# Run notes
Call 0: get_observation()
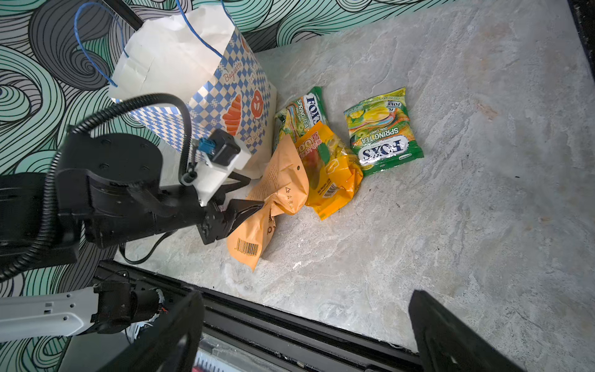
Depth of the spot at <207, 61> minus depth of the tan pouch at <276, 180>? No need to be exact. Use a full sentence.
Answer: The spot at <207, 61> is farther from the camera than the tan pouch at <276, 180> by 138 mm.
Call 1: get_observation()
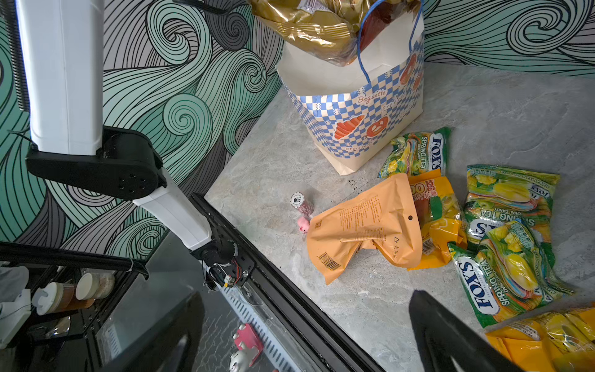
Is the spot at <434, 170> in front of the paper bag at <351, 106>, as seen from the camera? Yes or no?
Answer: no
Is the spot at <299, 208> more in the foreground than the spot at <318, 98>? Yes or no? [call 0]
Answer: yes
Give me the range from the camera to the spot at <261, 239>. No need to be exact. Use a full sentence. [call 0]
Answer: Seen from the camera, the spot at <261, 239> lies at a depth of 404 mm.
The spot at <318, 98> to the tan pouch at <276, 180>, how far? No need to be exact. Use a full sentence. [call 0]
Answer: The 3D distance between the spot at <318, 98> and the tan pouch at <276, 180> comes to 243 mm.
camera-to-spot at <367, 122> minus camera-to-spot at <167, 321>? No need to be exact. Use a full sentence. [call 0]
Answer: The spot at <367, 122> is more remote from the camera than the spot at <167, 321> by 366 mm.
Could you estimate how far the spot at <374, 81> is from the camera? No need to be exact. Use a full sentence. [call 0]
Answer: Looking through the camera, the spot at <374, 81> is about 515 mm away.
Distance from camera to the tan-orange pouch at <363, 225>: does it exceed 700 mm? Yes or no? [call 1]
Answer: no
